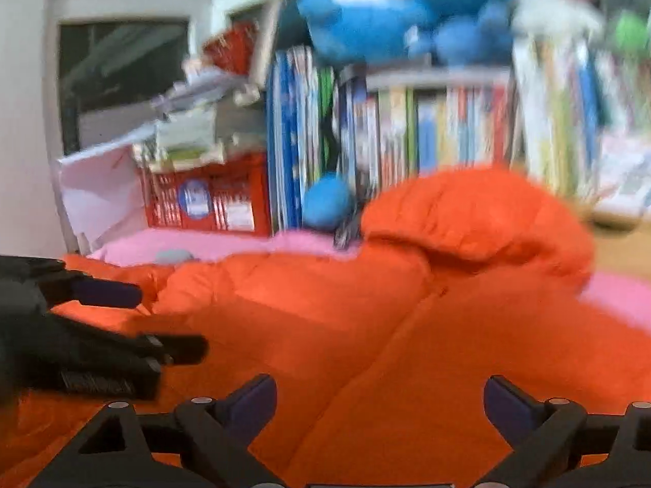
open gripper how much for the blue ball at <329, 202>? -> around 0.081 meters
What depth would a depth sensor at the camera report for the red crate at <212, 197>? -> around 0.611 meters
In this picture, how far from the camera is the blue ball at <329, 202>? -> around 0.507 meters
